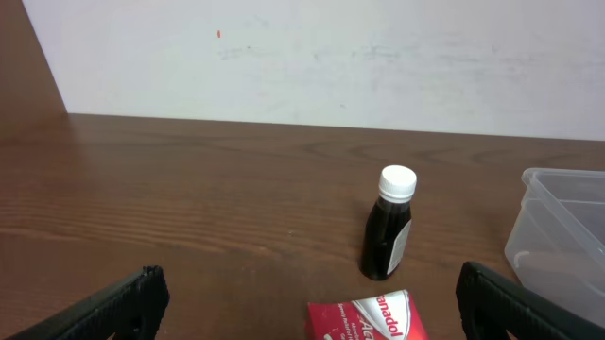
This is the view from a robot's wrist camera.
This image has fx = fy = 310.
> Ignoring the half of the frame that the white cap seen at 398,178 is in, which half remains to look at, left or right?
left
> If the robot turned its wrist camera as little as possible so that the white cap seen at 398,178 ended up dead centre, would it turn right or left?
right
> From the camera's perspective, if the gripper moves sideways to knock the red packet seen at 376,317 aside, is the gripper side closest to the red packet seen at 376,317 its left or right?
right
